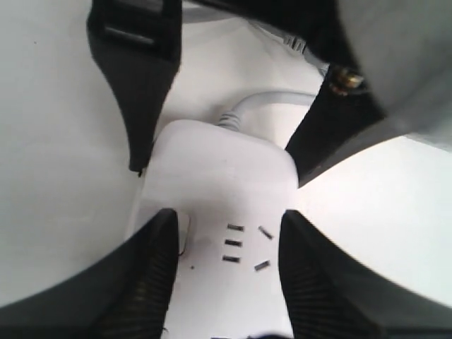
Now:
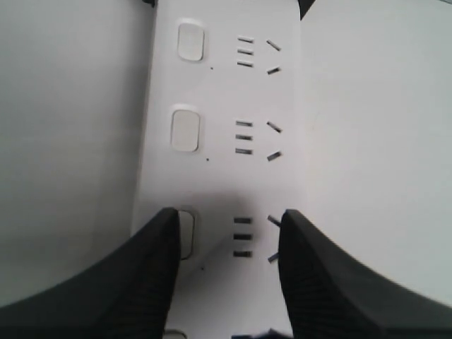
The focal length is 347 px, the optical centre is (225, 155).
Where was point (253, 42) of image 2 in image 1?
[245, 229]
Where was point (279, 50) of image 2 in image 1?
[273, 237]
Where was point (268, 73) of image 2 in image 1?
[258, 268]
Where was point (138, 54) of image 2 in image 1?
[117, 217]
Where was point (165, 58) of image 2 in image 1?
hidden
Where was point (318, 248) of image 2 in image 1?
on the gripper
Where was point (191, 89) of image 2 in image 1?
hidden
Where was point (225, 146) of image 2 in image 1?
out of view
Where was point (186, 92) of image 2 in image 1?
hidden
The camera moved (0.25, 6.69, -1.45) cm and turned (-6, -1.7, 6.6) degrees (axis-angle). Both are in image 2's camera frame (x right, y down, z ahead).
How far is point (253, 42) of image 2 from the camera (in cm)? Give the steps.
In image 1: (245, 229)
Lens distortion: small
Without the rotation = (245, 229) rotated by (6, 1.7, -6.6) degrees = (261, 189)
Shift in y = 189 - 42 = 147 px
Pixels from centre = 189 - 155 = 34 px
Depth = (focal length * move down - pixels from centre * move ahead) / shift = (347 * 6.69 - 34 * (-1.45)) / 147 = (2321.43 - (-49.3)) / 147 = 2370.73 / 147 = 16.1 cm
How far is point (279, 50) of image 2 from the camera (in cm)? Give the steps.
In image 1: (273, 237)
Lens distortion: small
Without the rotation = (273, 237) rotated by (6, 1.7, -6.6) degrees = (289, 193)
Shift in y = 193 - 50 = 143 px
Pixels from centre = 193 - 155 = 38 px
Depth = (focal length * move down - pixels from centre * move ahead) / shift = (347 * 6.69 - 38 * (-1.45)) / 143 = (2321.43 - (-55.1)) / 143 = 2376.53 / 143 = 16.6 cm
